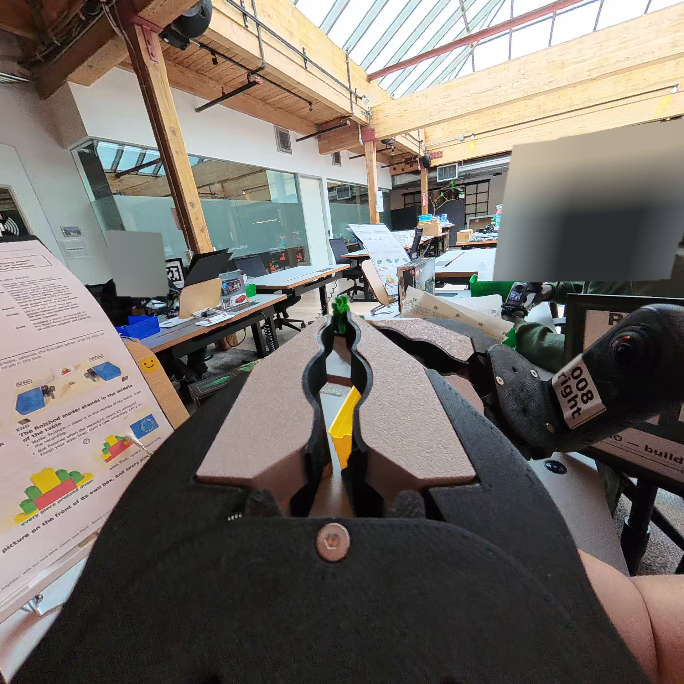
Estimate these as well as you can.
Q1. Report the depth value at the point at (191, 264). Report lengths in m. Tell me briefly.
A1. I'd say 1.63 m.

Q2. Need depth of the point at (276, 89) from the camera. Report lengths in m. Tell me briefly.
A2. Maybe 4.78 m.

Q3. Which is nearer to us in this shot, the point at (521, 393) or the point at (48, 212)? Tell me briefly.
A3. The point at (521, 393) is nearer the lens.

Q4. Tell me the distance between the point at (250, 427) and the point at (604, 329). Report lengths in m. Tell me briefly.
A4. They're about 0.57 m apart.

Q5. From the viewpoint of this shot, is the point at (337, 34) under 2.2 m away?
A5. no

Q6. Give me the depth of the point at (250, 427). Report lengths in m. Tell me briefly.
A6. The depth is 0.08 m.

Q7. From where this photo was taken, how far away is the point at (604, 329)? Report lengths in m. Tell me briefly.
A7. Its depth is about 0.45 m.

